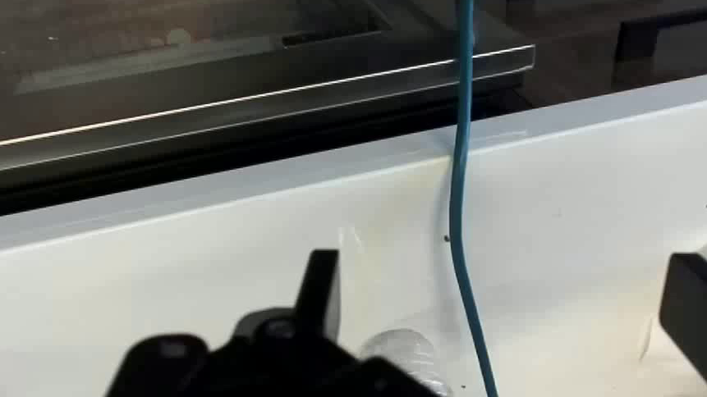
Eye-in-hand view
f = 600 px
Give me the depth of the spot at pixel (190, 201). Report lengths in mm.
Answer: Around 363 millimeters.
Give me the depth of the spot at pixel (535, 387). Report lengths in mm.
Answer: Around 534 millimeters.
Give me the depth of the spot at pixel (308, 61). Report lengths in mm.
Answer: Around 431 millimeters.
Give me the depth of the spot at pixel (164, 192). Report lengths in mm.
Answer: Around 370 millimeters.
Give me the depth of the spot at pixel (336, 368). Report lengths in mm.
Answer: Around 99 millimeters.
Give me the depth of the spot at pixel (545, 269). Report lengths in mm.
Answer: Around 458 millimeters.
